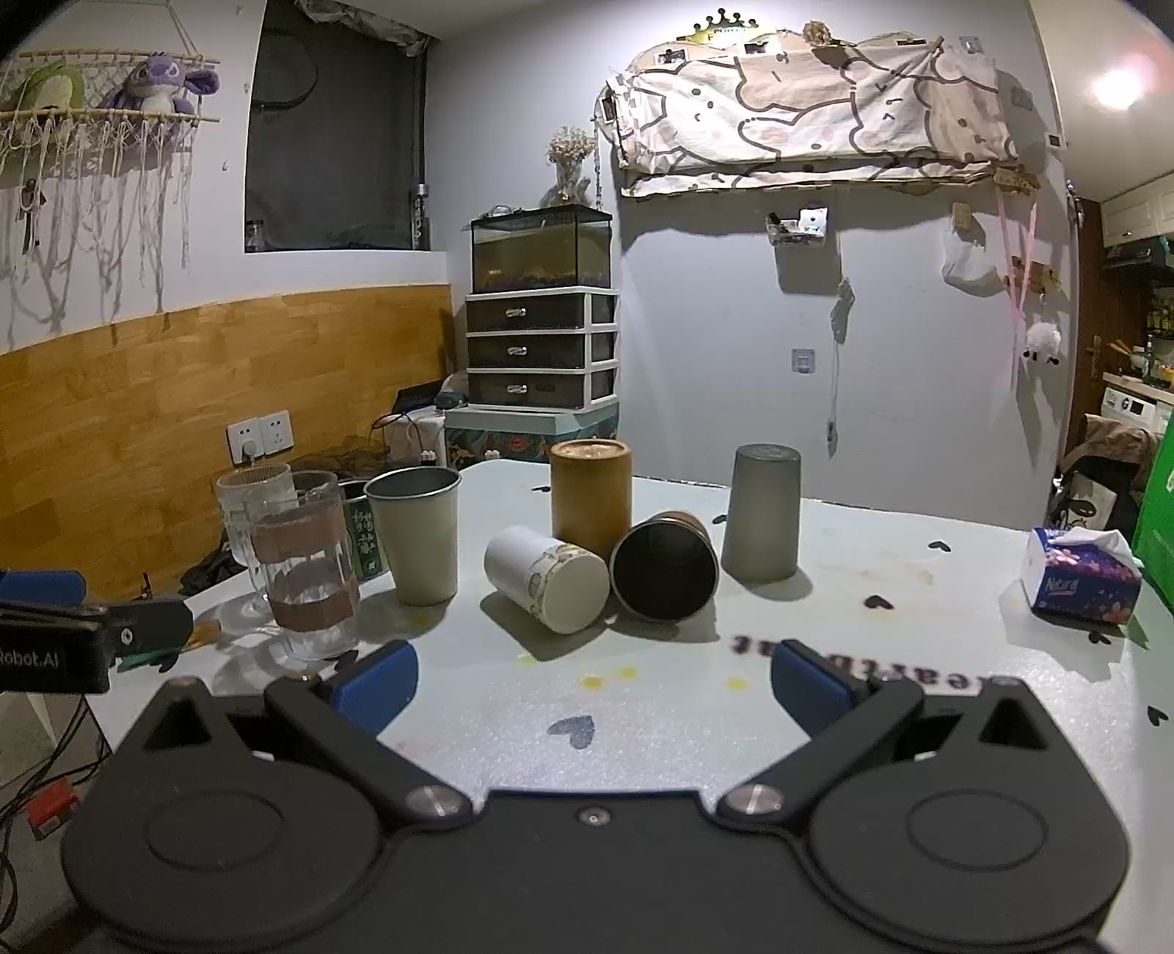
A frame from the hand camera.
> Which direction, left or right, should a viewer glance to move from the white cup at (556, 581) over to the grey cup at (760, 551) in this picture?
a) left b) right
b
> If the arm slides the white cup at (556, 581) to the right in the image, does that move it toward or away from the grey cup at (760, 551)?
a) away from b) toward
b
